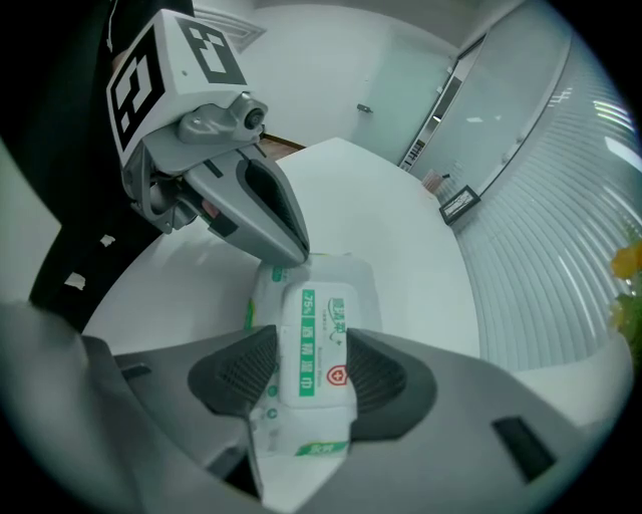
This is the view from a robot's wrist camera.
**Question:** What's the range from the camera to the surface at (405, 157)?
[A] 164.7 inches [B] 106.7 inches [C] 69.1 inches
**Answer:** [C] 69.1 inches

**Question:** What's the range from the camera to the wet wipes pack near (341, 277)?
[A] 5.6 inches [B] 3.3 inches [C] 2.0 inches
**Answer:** [A] 5.6 inches

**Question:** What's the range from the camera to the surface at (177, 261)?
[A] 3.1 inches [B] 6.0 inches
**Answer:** [B] 6.0 inches

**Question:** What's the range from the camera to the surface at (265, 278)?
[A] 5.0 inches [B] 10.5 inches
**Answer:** [A] 5.0 inches

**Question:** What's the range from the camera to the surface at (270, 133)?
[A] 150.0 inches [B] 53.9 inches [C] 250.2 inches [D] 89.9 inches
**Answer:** [D] 89.9 inches

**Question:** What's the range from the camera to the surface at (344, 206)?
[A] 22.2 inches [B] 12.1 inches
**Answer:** [B] 12.1 inches

